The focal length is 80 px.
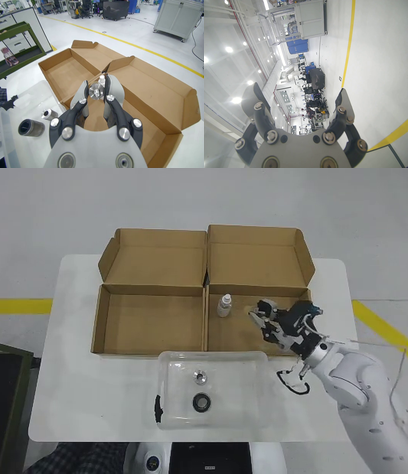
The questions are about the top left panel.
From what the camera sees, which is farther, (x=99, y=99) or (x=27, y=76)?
(x=27, y=76)

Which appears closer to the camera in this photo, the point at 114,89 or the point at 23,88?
the point at 114,89

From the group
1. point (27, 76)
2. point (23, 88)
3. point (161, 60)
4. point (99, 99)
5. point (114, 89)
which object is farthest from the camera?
point (161, 60)

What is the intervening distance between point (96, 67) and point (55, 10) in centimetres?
658.9

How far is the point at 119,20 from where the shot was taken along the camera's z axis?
121.44 inches

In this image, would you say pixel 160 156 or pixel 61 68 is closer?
pixel 160 156

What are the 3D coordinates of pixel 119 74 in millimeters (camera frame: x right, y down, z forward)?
(95, -30, 345)

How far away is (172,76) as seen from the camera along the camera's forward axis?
343 mm

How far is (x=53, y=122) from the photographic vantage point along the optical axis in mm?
69

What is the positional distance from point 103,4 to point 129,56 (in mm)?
2892

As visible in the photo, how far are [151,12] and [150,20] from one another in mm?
2056

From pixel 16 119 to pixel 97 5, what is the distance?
4.953 m

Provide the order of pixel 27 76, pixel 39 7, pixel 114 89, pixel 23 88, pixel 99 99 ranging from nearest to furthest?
pixel 114 89
pixel 99 99
pixel 23 88
pixel 27 76
pixel 39 7

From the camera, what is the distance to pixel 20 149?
0.249 metres

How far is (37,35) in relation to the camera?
147.7cm

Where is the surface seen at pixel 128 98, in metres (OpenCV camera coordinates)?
(0.123, 0.069, 0.307)

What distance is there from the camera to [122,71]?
1.243 feet

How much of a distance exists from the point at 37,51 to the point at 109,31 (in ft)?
7.050

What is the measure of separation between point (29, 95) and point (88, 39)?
2149mm

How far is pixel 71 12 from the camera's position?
345.5 centimetres

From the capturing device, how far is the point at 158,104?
0.815 ft

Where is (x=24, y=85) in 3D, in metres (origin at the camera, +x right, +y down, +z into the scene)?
(-0.430, 0.024, 0.429)

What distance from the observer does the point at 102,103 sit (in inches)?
12.89
